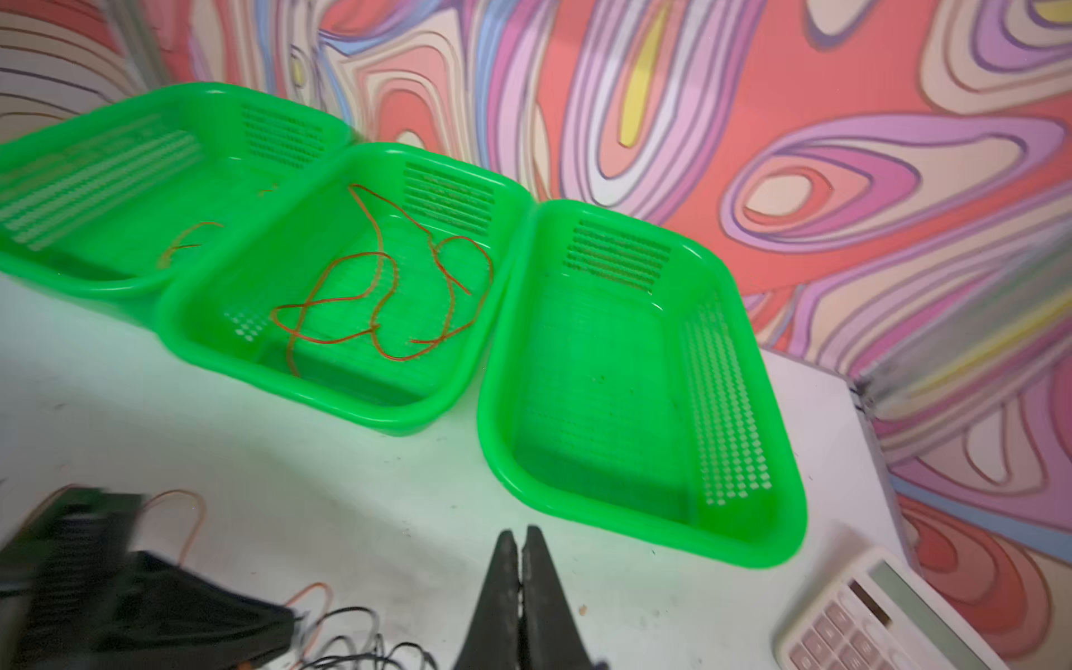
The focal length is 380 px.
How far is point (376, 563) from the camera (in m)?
0.302
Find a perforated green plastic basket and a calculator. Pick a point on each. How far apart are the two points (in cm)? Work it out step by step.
Perforated green plastic basket: at (634, 438), depth ≈ 40.4 cm
Calculator: at (880, 622), depth ≈ 31.4 cm
Gap in the image plane ≈ 21.4 cm
Depth gap = 40.4 − 31.4 = 9.0 cm
Distance = √(gap in the image plane² + depth gap²) = √(21.4² + 9.0²) = 23.2 cm
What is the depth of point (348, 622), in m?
0.276
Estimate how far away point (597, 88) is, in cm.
44.5
